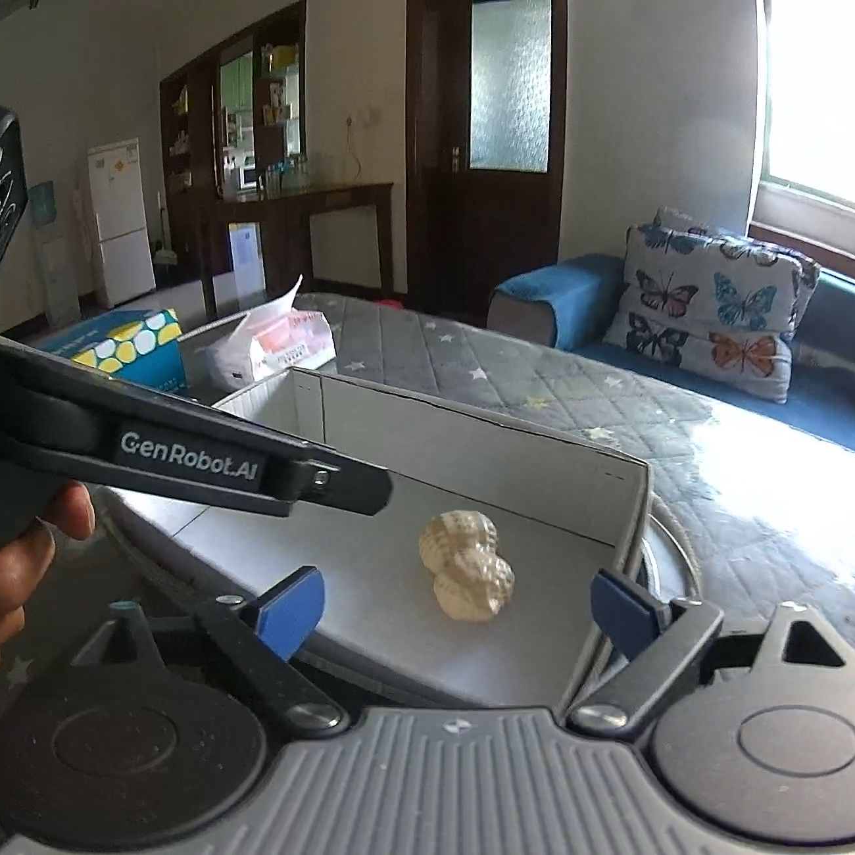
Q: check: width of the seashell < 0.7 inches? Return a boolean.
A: False
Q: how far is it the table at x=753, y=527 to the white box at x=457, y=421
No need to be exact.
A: About 9 inches
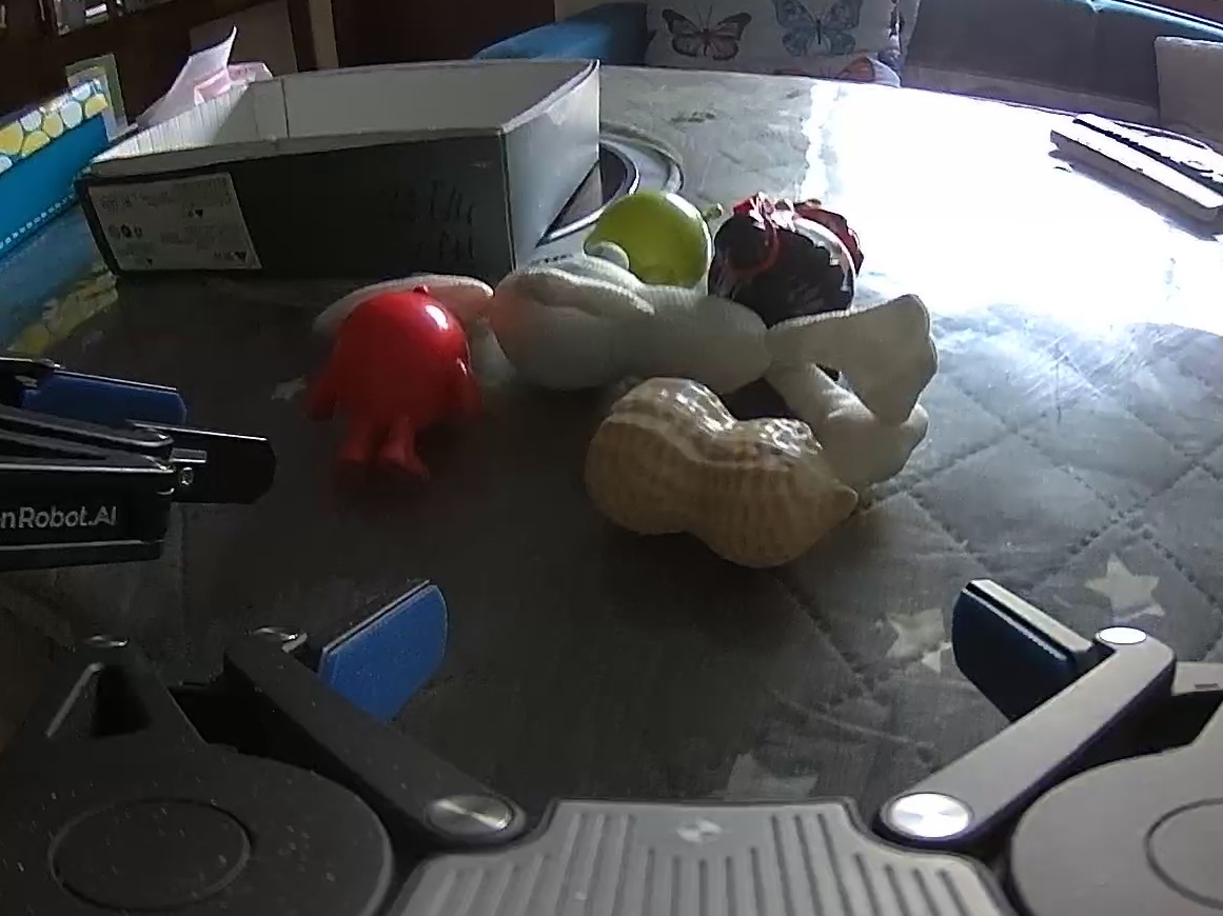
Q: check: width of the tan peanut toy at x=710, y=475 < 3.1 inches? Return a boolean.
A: True
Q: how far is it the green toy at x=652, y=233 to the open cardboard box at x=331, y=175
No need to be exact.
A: About 6 inches
